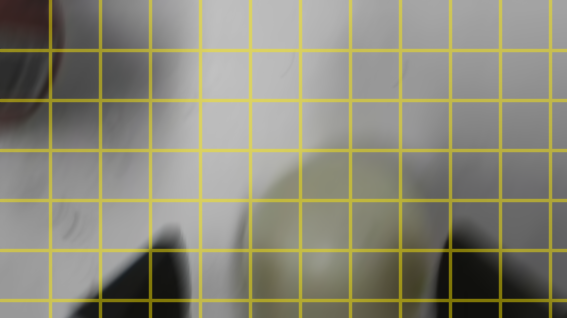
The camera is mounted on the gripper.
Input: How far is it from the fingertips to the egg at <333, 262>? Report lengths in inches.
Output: 0.3
